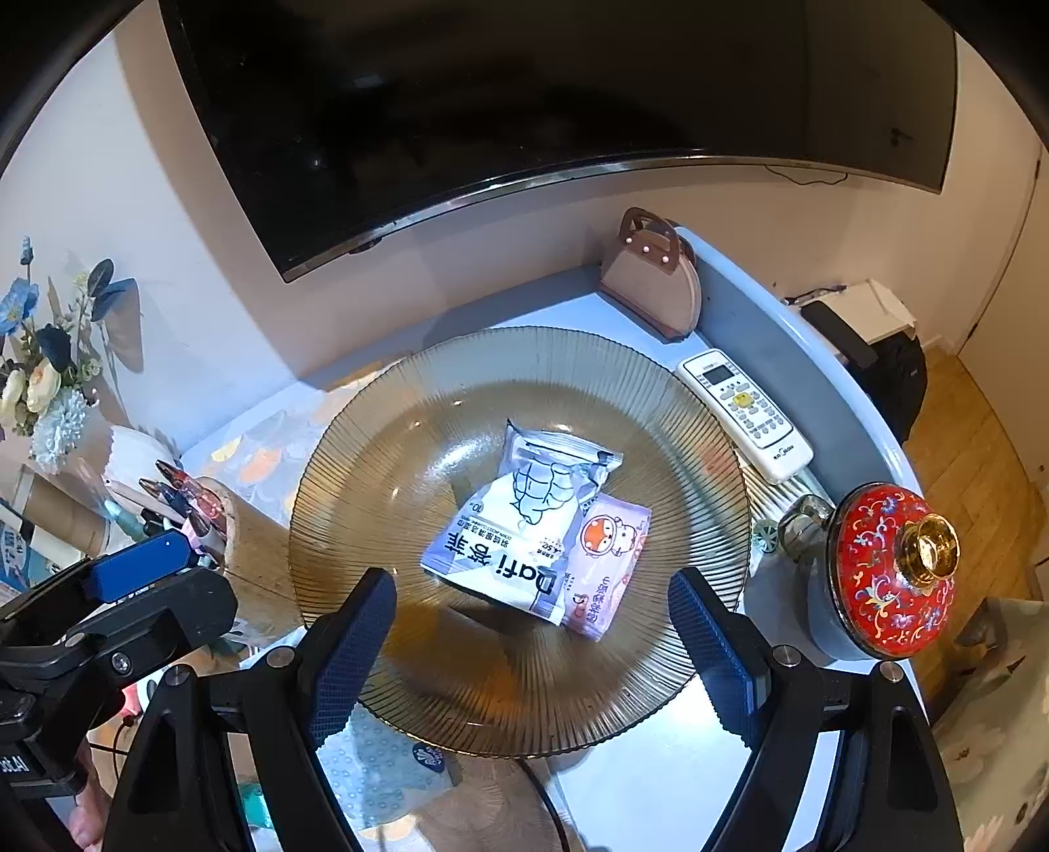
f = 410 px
The depth of the pink tissue packet is 242 mm.
The width of the pink tissue packet is 40 mm.
